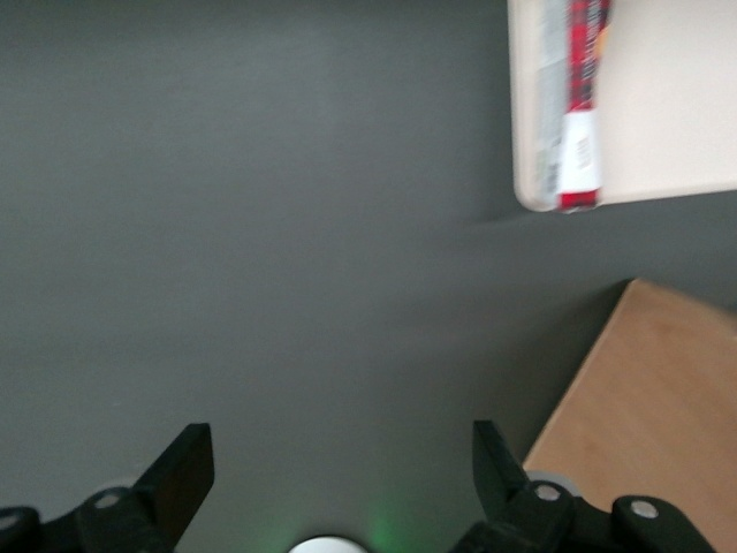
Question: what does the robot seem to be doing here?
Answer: unclear, maybe picking or placing items on a table

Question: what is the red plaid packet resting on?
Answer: the cream-coloured tray

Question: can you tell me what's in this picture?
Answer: a grey surface seen from above with a cream tray holding a red plaid packet at the top right, a brown wooden-looking object at the lower right, and black gripper fingers and a white round thing along the bottom edge.

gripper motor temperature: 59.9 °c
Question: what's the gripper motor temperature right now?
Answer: 59.9 °c

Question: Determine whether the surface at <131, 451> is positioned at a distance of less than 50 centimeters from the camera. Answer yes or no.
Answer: No

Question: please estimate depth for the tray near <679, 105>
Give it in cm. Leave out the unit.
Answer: 48.9

